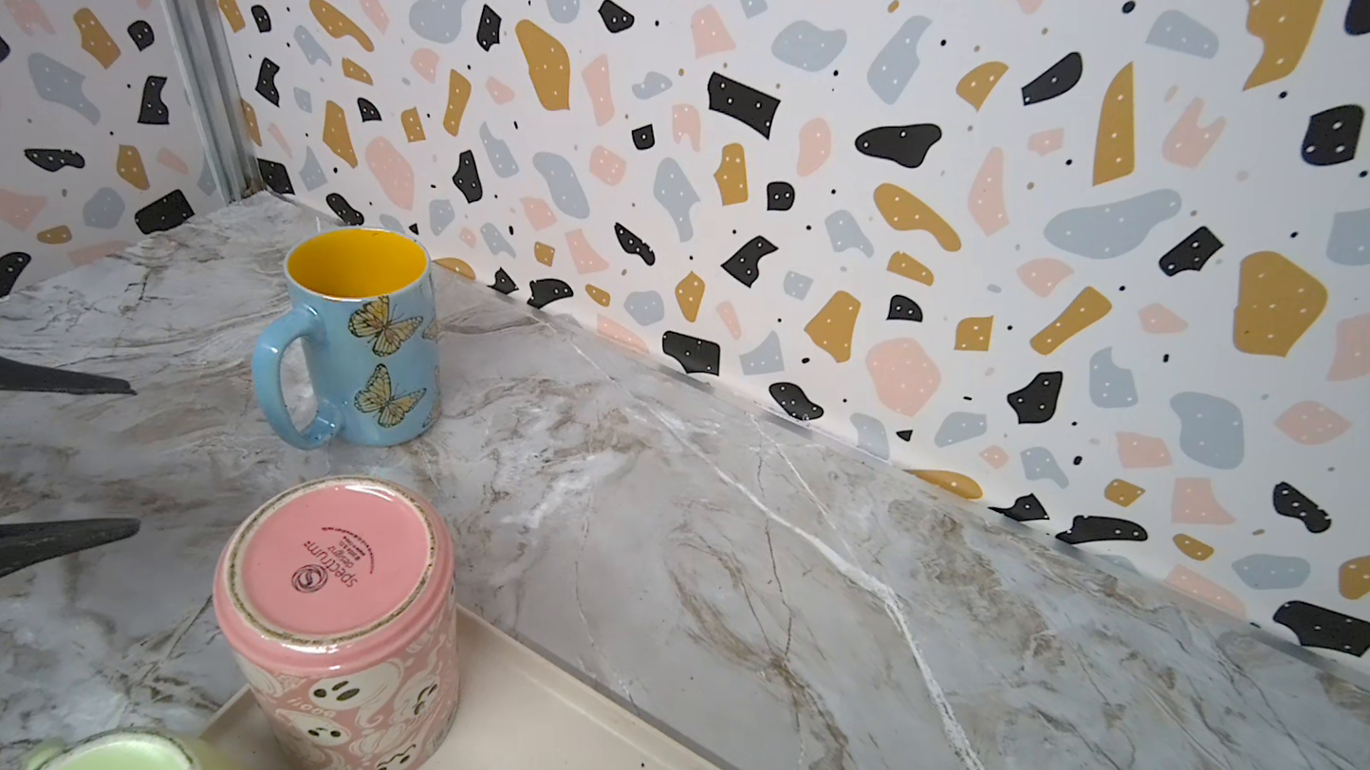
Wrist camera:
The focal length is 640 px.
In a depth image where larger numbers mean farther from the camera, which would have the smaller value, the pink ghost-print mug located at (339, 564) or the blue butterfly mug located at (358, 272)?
the pink ghost-print mug
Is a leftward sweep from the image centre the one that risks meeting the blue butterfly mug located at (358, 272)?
yes
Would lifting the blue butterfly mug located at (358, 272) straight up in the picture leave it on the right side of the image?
no
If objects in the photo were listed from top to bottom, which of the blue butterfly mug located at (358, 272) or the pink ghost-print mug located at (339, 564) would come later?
the pink ghost-print mug
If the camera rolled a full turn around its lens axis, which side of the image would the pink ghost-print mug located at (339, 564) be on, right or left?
left
